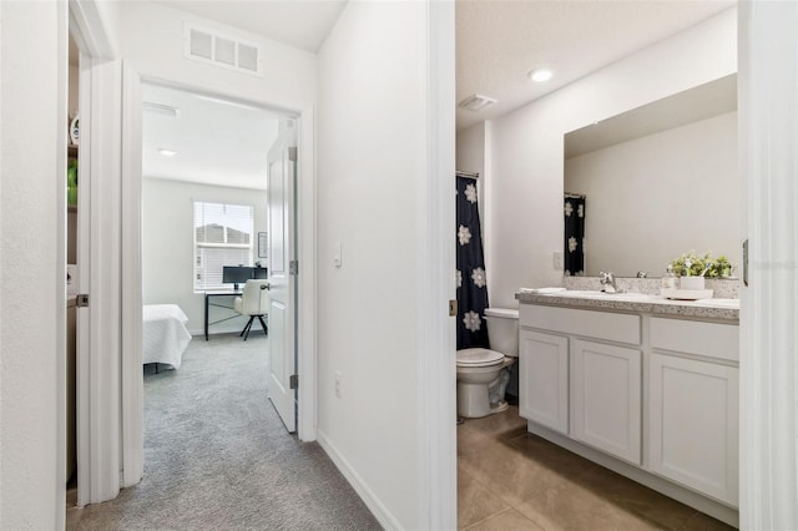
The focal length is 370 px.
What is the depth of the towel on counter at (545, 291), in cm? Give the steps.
Opposite edges: (518, 291), (566, 291)
Physical size ≈ 31.2 cm
Size in pixels = 566 - 518 = 48 px
Distance = focal length × physical size / size in pixels = 370 × 31.2 / 48 = 240.5 cm
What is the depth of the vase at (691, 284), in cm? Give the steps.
Opposite edges: (678, 283), (704, 283)
Physical size ≈ 12.8 cm
Size in pixels = 704 - 678 = 26 px
Distance = focal length × physical size / size in pixels = 370 × 12.8 / 26 = 182.2 cm
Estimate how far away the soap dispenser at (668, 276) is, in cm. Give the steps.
Opposite edges: (669, 264), (668, 291)
Physical size ≈ 13.7 cm
Size in pixels = √((669 - 668)² + (291 - 264)²) = 27 px
Distance = focal length × physical size / size in pixels = 370 × 13.7 / 27 = 187.7 cm
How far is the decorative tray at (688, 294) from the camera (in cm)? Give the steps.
Opposite edges: (662, 295), (713, 294)
Physical size ≈ 24.5 cm
Size in pixels = √((713 - 662)² + (295 - 294)²) = 51 px
Distance = focal length × physical size / size in pixels = 370 × 24.5 / 51 = 177.7 cm
